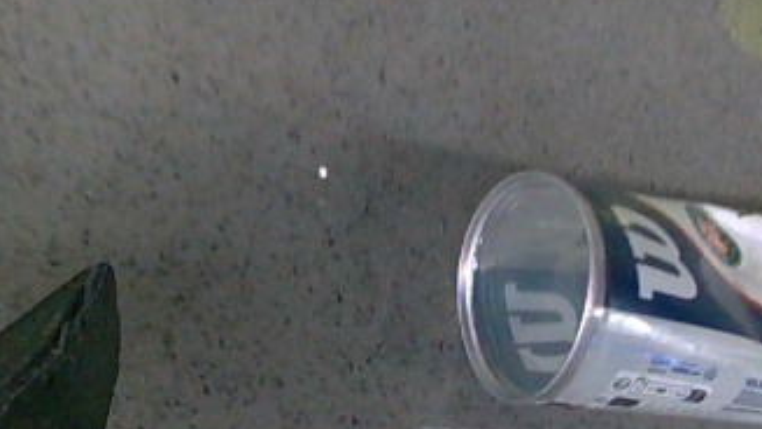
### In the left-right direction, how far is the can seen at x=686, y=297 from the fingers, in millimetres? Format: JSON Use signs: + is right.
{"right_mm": 82}

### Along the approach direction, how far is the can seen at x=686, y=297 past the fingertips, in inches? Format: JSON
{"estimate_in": 6.0}

